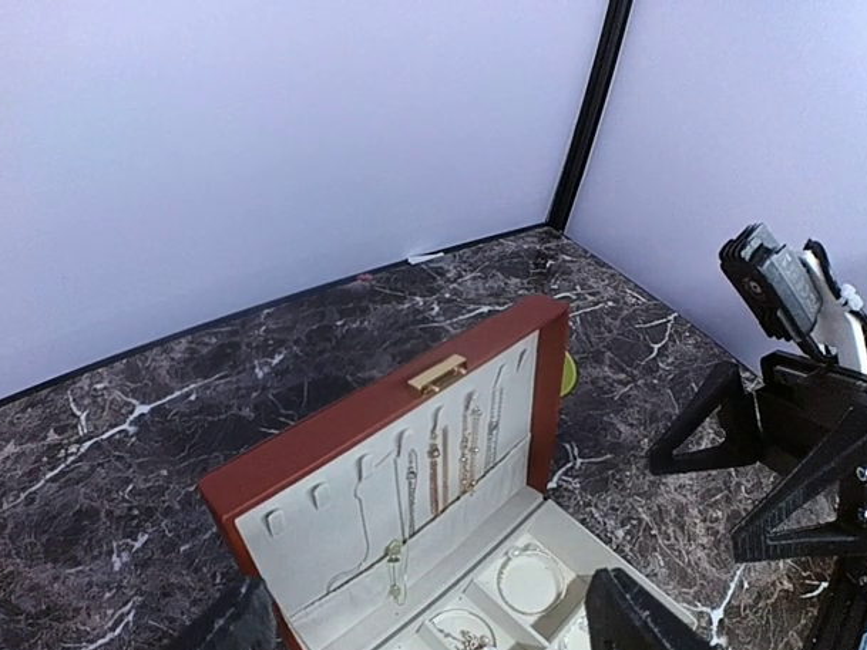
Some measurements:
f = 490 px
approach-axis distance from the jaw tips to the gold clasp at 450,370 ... 14.2 centimetres
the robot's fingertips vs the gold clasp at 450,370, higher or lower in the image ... lower
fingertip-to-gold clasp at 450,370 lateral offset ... right by 1.0 centimetres
